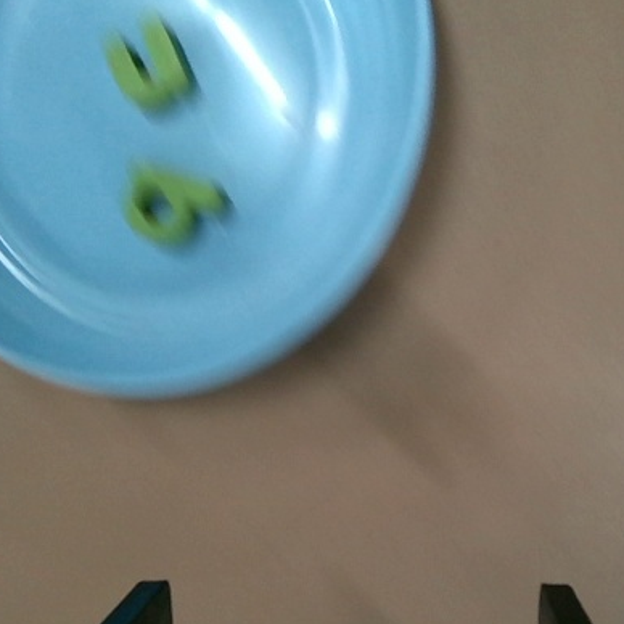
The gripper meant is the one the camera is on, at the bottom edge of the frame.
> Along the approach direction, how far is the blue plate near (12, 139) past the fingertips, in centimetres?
around 6.5 centimetres
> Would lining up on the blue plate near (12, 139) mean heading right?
no
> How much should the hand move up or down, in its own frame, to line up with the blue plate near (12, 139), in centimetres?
up by 14.3 centimetres
